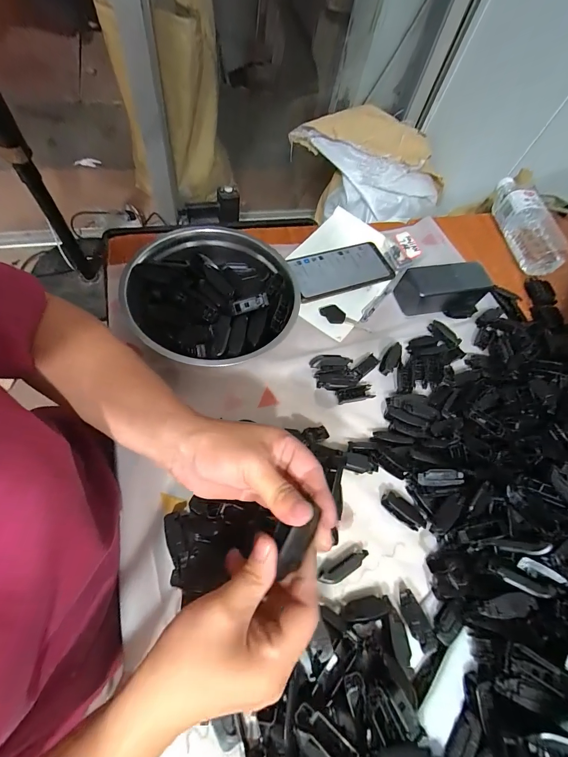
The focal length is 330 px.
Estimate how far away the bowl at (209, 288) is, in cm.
42.0
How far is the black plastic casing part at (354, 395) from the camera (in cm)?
41.7
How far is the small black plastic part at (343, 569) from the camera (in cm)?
32.7
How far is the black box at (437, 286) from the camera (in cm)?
49.0
